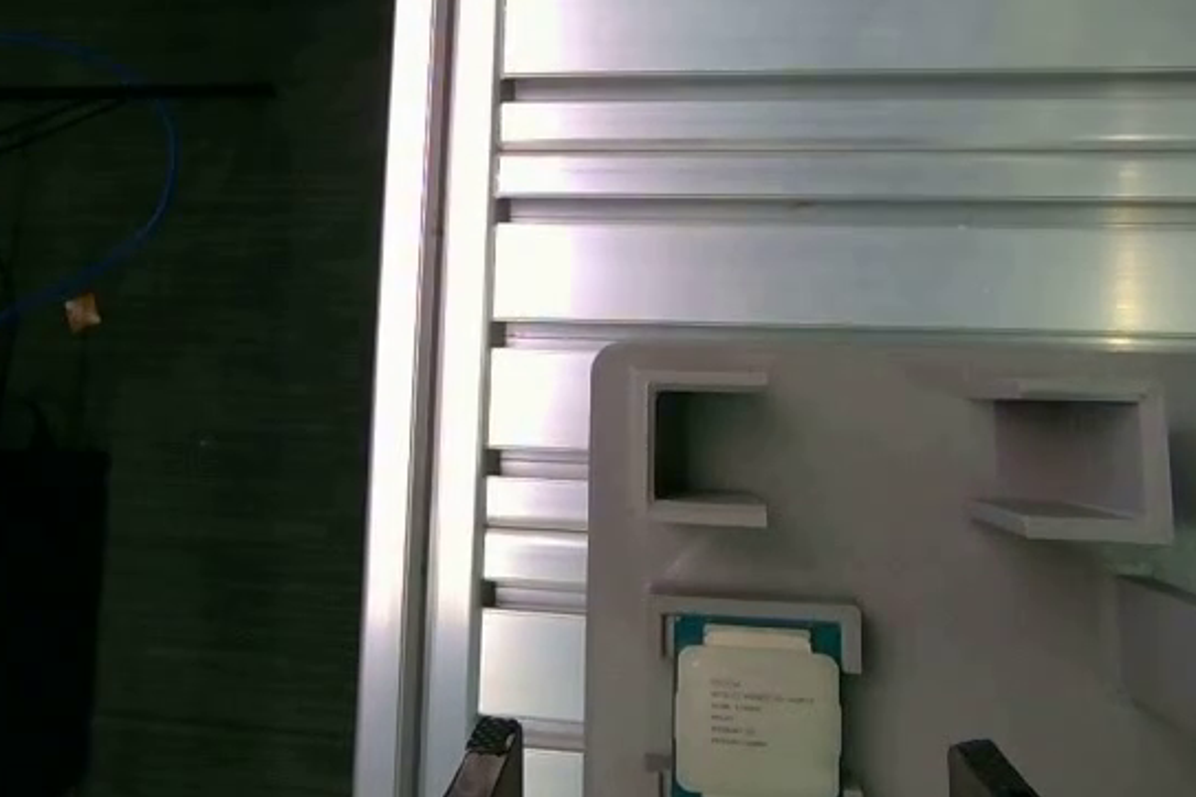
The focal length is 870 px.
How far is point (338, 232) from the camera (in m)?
1.134
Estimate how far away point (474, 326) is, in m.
0.272
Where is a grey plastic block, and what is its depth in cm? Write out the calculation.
Pixel: (1080, 445)
Endpoints: (1071, 541), (1077, 382)
Span in pixels = √((1077 - 1071)² + (541 - 382)²) = 159 px
Real span ≈ 4.1 cm
Distance = focal length × real span / span in pixels = 870 × 4.1 / 159 = 22.4 cm
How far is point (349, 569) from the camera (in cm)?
109.3
